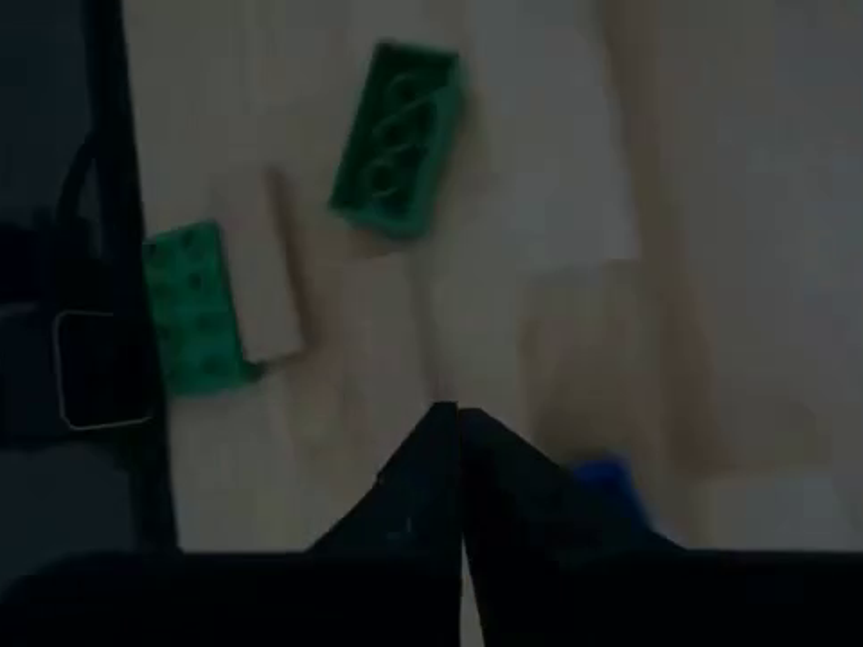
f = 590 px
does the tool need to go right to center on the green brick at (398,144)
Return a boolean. False
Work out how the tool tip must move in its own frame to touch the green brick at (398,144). Left 1.4 cm, up 4.3 cm, forward 12.6 cm
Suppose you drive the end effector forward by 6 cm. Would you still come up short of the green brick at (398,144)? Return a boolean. True
